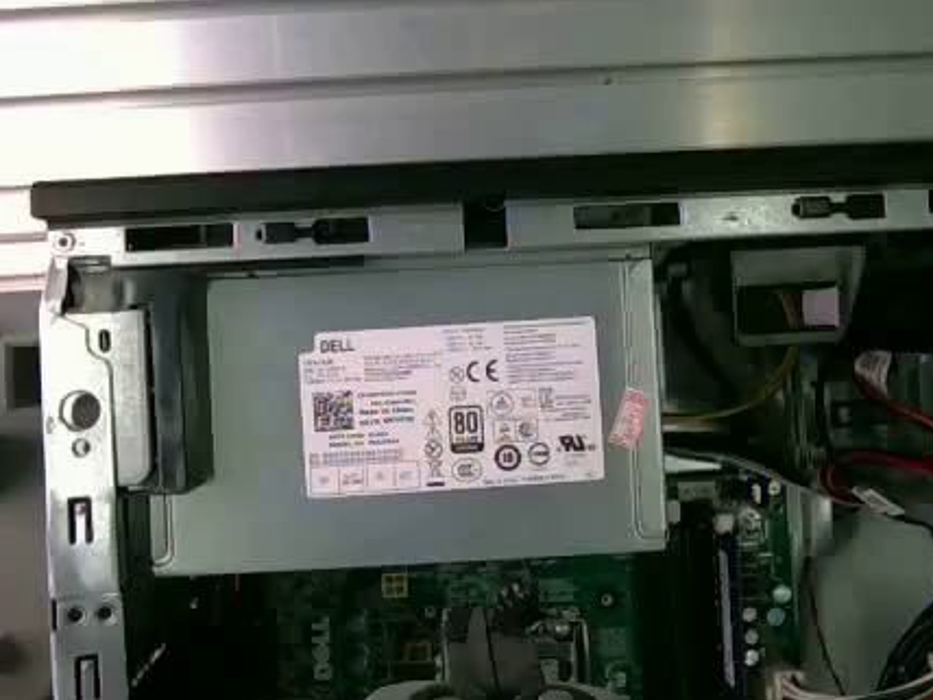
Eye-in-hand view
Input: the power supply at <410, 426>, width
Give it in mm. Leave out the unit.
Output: 77
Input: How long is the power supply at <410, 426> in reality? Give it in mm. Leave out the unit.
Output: 115
